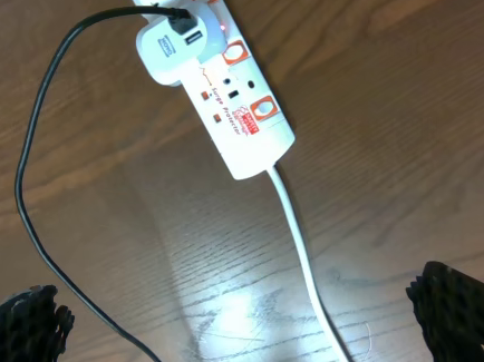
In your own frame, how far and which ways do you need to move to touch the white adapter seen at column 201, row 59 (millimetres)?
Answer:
18 mm left, 34 mm up and 227 mm forward.
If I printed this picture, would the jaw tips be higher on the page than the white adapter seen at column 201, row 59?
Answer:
No.
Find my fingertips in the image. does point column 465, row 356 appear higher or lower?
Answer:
Lower.
